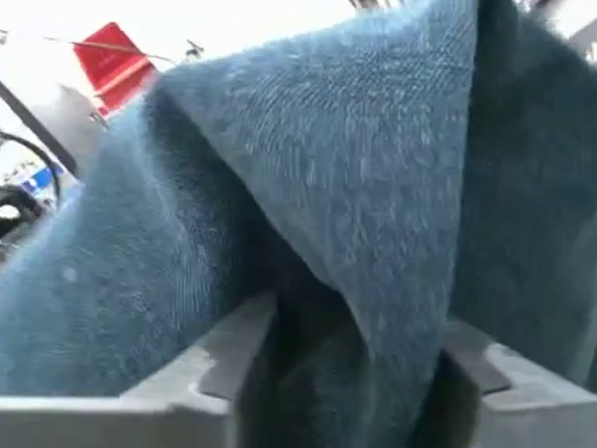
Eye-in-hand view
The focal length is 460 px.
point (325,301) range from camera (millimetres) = 98
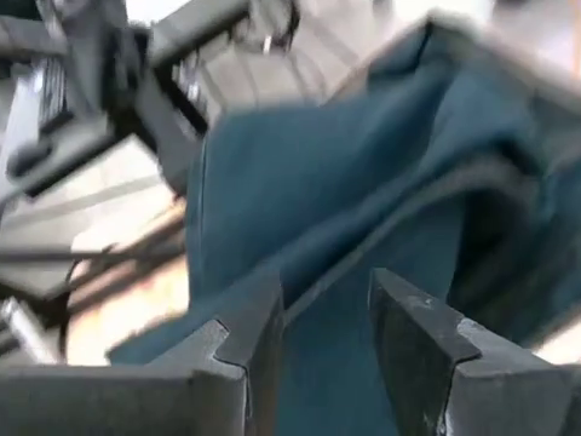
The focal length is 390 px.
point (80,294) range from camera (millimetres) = 689
